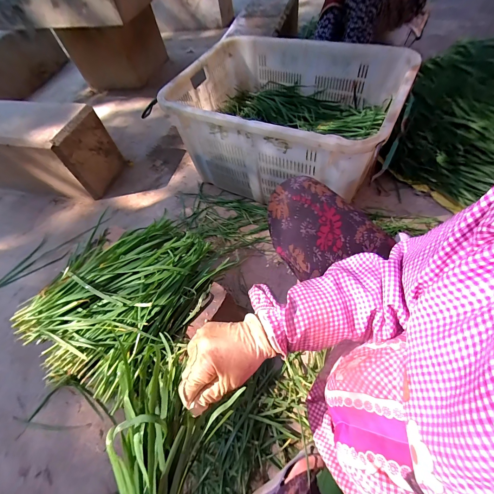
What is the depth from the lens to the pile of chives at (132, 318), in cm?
58.2
